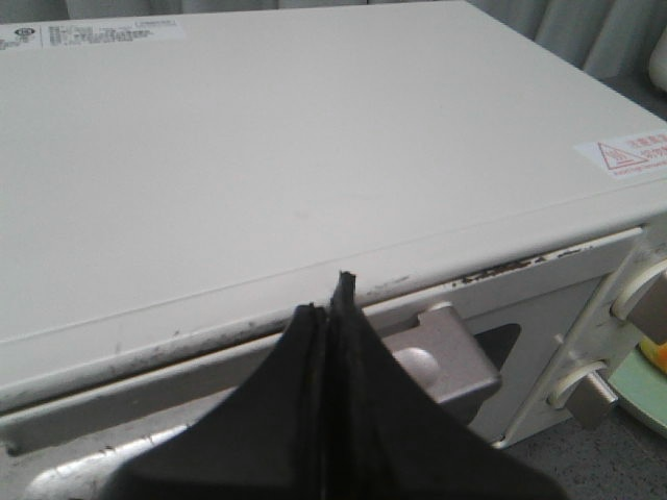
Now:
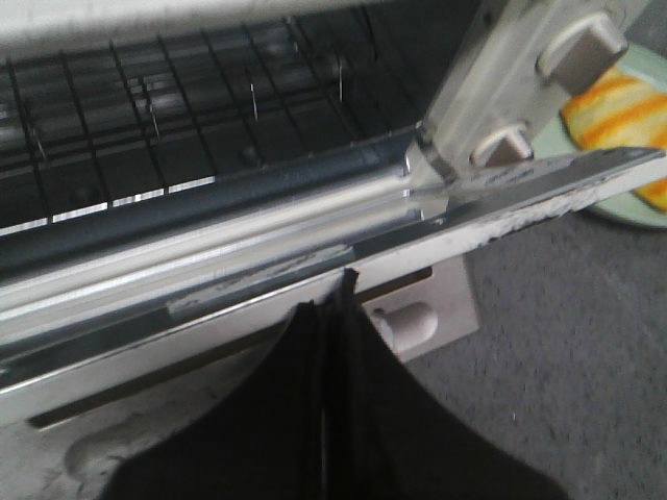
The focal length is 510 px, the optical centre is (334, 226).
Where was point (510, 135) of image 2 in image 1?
[589, 376]
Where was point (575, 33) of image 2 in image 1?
[650, 278]
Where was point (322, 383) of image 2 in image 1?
on the gripper
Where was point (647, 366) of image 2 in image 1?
out of view
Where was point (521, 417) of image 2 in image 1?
out of view
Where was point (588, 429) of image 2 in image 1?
out of view
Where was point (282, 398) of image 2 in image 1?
on the gripper
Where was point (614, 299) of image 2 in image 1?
out of view
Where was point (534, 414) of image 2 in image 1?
out of view
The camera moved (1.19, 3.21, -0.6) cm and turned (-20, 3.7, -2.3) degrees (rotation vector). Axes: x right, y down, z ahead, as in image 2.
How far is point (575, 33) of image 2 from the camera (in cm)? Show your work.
In image 1: (650, 278)
Lens distortion: small
Without the rotation = (650, 278) rotated by (20, -3.7, 2.3) degrees = (613, 111)
Disparity in y = 111 - 33 = 78 px
Pixels from centre = 111 - 226 = -115 px
Depth = (focal length * move down - pixels from centre * move ahead) / disparity = (510 * 3.21 - (-115) * (-0.6)) / 78 = (1637.1 - 69) / 78 = 1568.1 / 78 = 20.1 cm
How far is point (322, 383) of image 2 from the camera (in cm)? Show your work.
In image 1: it moves with the camera, so can't triangulate
Depth ~ 9.9 cm
